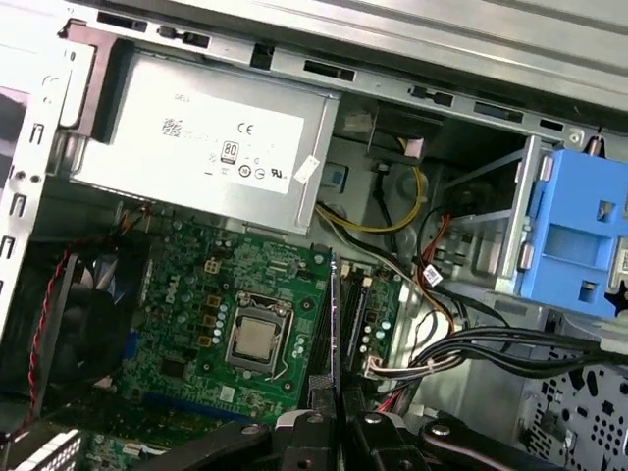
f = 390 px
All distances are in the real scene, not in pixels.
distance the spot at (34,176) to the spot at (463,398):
38.0 cm
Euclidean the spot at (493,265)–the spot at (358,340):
14.3 cm
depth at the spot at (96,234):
26.8 cm
